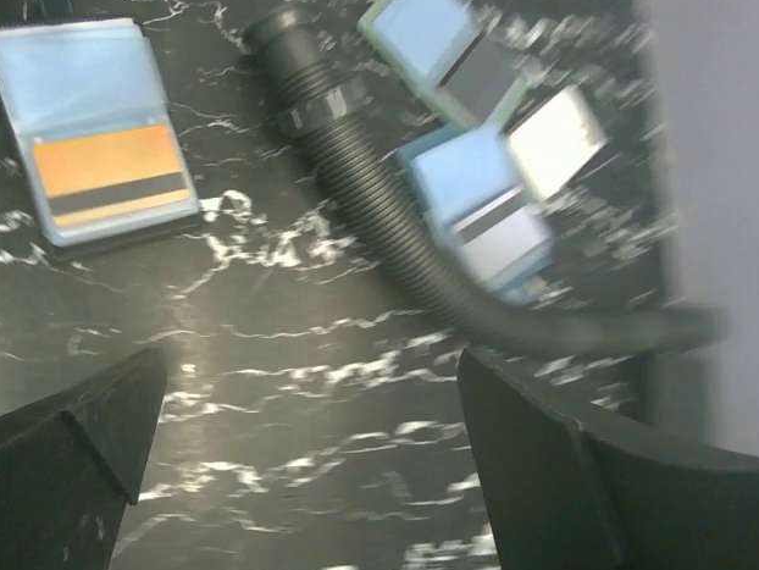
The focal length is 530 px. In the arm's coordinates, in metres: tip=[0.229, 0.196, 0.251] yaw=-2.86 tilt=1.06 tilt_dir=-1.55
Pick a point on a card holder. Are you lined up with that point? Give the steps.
Card holder: at (78, 83)
Spot straight below the gripper: (164, 358)
Offset right in the image ≈ -0.063 m
Offset up in the image ≈ 0.178 m
Image right, in the arm's axes = (cos(yaw), sin(yaw)) = (cos(-2.86), sin(-2.86)) = (-0.961, -0.278)
Image up, in the arm's axes = (-sin(yaw), cos(yaw)) = (0.278, -0.961)
Move = offset right × image right + offset up × image up = -0.063 × (-0.961, -0.278) + 0.178 × (0.278, -0.961) = (0.110, -0.154) m
New position = tip + move = (0.229, 0.196) + (0.110, -0.154) = (0.339, 0.042) m
Length of the move = √(0.110² + (-0.154)²) = 0.189 m
Lined up (within 0.02 m)? 0.189 ≥ 0.02, so no
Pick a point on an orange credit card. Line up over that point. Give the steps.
Orange credit card: at (110, 172)
Spot straight below the gripper: (164, 358)
Offset right in the image ≈ -0.041 m
Offset up in the image ≈ 0.120 m
Image right, in the arm's axes = (cos(yaw), sin(yaw)) = (cos(-2.86), sin(-2.86)) = (-0.961, -0.278)
Image up, in the arm's axes = (-sin(yaw), cos(yaw)) = (0.278, -0.961)
Move = offset right × image right + offset up × image up = -0.041 × (-0.961, -0.278) + 0.120 × (0.278, -0.961) = (0.073, -0.104) m
New position = tip + move = (0.229, 0.196) + (0.073, -0.104) = (0.302, 0.092) m
Length of the move = √(0.073² + (-0.104)²) = 0.127 m
Lined up to begin with (within 0.02 m)? 0.127 ≥ 0.02, so no
